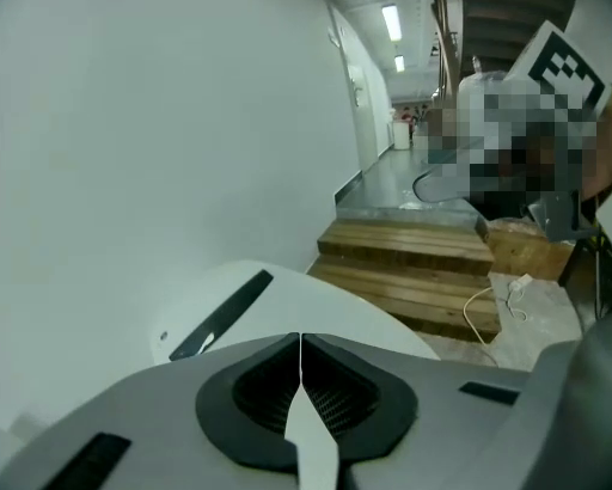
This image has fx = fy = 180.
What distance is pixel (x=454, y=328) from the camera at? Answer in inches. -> 24.5 in
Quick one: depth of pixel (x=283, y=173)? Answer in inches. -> 33.1 in
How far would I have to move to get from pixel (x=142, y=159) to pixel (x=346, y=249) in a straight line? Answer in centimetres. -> 106.5 cm
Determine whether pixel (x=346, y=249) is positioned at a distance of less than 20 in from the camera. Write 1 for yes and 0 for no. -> 0
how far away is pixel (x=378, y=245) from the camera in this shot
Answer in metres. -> 1.037 m
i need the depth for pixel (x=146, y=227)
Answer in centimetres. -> 37.5 cm
